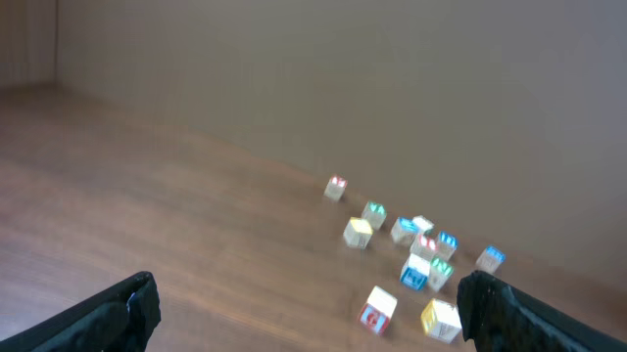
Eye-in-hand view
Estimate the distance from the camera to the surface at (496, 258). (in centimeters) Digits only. 54.3
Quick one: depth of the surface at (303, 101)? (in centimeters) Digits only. 59.4
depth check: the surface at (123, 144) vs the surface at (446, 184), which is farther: surface at (446, 184)
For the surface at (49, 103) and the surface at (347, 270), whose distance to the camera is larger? surface at (49, 103)
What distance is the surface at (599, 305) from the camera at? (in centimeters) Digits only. 60.1
